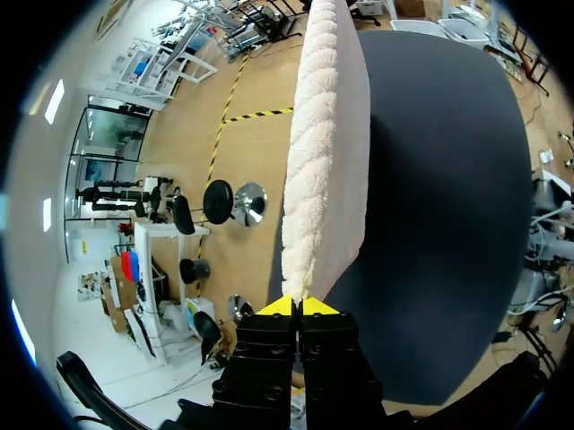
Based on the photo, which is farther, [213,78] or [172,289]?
[172,289]

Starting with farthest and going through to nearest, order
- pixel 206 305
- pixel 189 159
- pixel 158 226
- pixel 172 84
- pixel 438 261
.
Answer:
pixel 172 84 → pixel 189 159 → pixel 206 305 → pixel 158 226 → pixel 438 261

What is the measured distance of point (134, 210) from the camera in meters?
1.694

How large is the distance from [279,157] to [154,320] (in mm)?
1771

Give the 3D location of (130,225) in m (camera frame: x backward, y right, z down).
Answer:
(-3.136, -3.732, 0.081)

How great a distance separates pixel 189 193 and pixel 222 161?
2.052 ft

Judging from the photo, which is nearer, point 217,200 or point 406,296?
point 406,296

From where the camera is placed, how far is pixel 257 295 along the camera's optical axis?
1.443 m

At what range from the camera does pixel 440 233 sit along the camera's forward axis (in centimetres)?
31.3

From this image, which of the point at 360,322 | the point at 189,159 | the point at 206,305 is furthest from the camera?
the point at 189,159

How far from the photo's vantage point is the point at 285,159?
4.345 ft

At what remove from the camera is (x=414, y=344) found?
322 millimetres

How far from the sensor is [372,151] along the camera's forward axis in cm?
37.9

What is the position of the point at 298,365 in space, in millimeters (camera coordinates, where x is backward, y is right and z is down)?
(-464, 12, 442)

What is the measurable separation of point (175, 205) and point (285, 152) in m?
0.858

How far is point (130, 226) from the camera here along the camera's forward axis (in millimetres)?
3135

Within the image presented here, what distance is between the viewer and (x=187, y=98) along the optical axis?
2.079m

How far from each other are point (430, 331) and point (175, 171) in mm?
2764

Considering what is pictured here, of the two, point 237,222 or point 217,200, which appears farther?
point 237,222

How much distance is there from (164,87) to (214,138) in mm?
2224

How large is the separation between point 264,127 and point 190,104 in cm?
162.6

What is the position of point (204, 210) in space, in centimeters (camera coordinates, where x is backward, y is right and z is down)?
(-122.2, -62.3, -7.5)

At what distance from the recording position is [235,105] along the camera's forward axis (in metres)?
1.576
